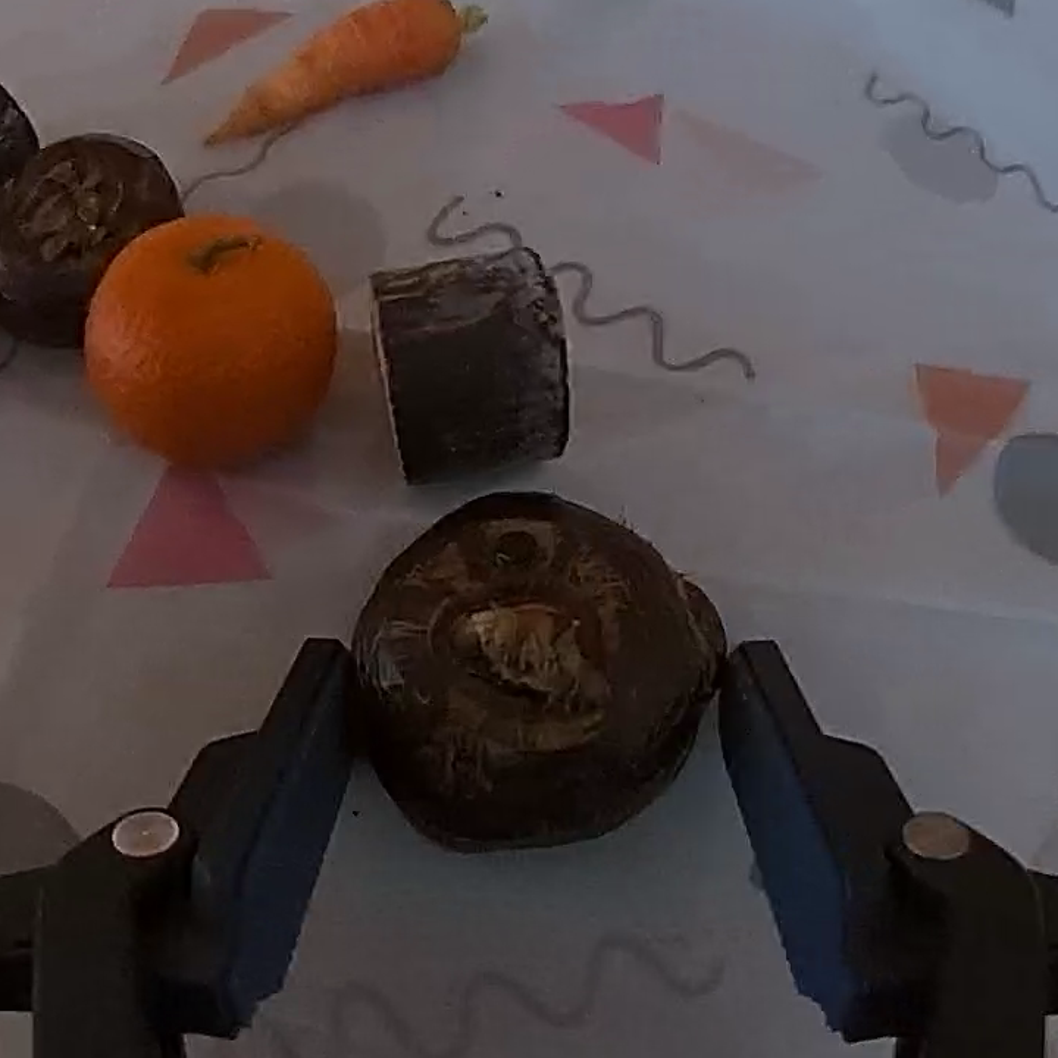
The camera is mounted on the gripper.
In the camera's view, should the gripper head right or left to get from the dark brown root chunk to the carrot?
=> Left
If the carrot had to be moved to sit on the centre marker, should it go left or right?
=> Right
To touch the dark brown root chunk, would the camera have to travel farther than the carrot is from it?
=> No
If the camera moved only as far as the carrot is away, would it still fall short of the dark brown root chunk?
=> No
